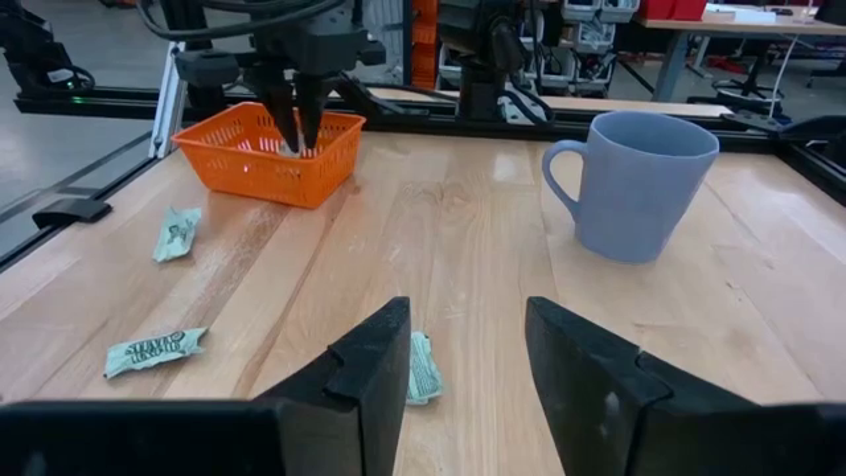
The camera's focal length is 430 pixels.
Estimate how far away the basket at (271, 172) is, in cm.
38.9
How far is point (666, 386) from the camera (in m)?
0.062
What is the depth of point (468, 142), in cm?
53.3
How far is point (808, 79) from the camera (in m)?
3.424
